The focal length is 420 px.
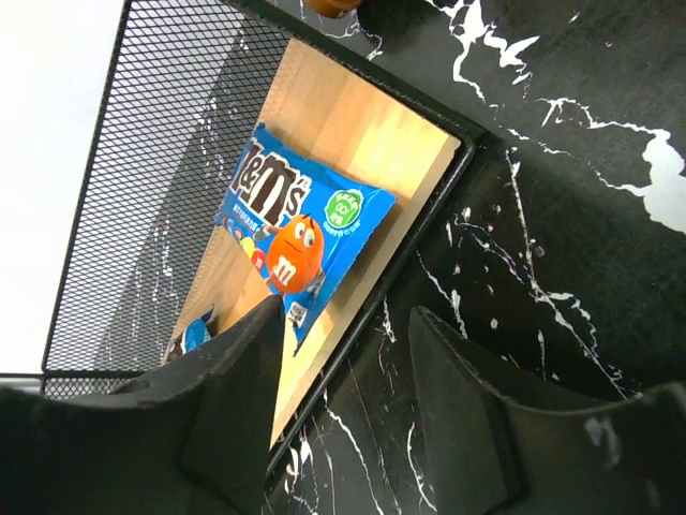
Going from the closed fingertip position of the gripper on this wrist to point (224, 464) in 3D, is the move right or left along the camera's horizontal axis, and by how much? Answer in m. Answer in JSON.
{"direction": "left", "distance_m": 0.024}

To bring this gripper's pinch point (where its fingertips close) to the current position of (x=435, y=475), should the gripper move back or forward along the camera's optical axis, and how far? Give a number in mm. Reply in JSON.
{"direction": "back", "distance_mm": 37}

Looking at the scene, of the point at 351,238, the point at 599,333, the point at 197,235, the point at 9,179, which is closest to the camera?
the point at 599,333

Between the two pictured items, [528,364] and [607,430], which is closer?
[607,430]

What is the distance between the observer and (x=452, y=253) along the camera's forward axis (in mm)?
147

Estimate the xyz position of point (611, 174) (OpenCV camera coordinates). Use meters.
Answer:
(0.070, -0.023, 0.110)

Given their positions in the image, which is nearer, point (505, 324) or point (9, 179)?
point (505, 324)

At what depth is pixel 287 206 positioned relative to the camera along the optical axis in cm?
17.3

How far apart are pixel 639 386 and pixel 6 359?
0.791 m

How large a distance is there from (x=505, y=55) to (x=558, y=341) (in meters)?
0.096

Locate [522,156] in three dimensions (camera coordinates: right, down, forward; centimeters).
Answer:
(5.5, -3.3, 13.1)

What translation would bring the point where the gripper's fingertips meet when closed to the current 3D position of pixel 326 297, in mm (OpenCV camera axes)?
(-6, -7, 2)

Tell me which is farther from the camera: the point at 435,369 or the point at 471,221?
the point at 471,221

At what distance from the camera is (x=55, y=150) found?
0.403 m

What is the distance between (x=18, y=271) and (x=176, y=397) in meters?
0.570

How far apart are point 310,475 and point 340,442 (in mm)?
28

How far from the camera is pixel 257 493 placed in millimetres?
117

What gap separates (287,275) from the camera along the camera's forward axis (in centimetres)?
16.6

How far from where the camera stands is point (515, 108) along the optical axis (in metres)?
0.136

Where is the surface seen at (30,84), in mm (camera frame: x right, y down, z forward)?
(-269, -151, 352)

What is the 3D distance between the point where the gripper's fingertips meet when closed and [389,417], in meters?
0.045

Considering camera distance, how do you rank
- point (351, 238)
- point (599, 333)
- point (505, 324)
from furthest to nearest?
1. point (351, 238)
2. point (505, 324)
3. point (599, 333)

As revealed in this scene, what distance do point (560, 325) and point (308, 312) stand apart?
8.4 cm

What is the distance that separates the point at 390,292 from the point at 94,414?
13.3 centimetres

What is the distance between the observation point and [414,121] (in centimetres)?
14.9

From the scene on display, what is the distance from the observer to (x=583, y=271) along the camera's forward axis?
0.112m

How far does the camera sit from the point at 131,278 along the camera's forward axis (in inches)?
21.78
